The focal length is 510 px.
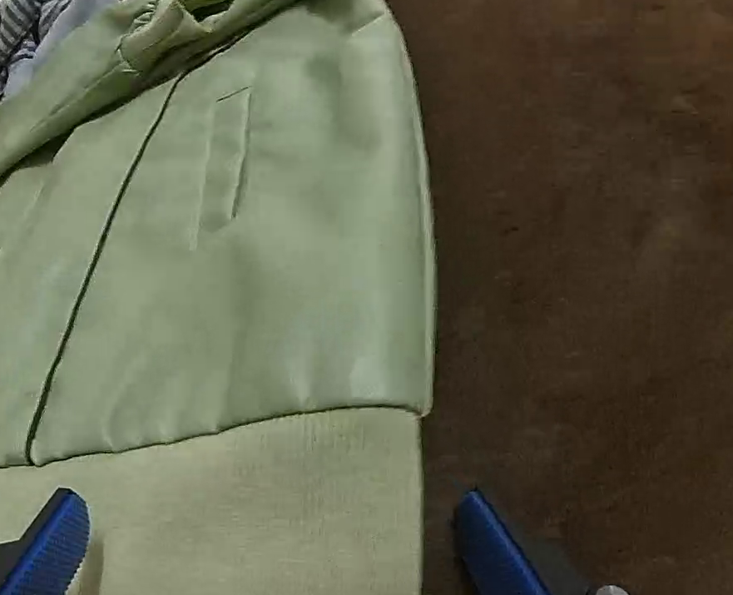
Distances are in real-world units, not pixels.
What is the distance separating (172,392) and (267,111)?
148mm

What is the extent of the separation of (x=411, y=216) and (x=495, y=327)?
0.038 m

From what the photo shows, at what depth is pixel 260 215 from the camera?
0.169 m

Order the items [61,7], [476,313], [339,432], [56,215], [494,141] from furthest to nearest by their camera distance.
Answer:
[61,7] > [56,215] > [494,141] > [476,313] > [339,432]

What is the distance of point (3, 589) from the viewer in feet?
0.193

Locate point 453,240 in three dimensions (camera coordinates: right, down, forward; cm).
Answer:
(2.8, -1.9, 16.3)

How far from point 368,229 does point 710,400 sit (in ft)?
0.341

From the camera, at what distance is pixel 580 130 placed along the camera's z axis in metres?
0.172

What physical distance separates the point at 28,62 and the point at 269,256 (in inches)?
29.13

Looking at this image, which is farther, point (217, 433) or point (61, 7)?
point (61, 7)

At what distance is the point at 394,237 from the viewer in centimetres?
13.8

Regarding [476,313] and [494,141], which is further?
[494,141]

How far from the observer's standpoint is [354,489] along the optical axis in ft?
0.353

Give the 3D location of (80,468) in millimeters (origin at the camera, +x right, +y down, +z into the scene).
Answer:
(-87, 52, 134)

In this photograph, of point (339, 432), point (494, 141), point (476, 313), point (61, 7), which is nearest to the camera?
point (339, 432)

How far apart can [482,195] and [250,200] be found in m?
0.082

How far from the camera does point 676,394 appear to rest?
111 millimetres

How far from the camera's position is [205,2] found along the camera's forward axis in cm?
32.8

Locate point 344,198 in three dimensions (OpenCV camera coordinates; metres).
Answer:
(-0.006, -0.030, 0.157)

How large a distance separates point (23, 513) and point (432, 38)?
277mm

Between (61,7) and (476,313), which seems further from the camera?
(61,7)

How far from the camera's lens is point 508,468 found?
0.384 feet

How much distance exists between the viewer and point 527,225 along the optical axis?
0.512ft
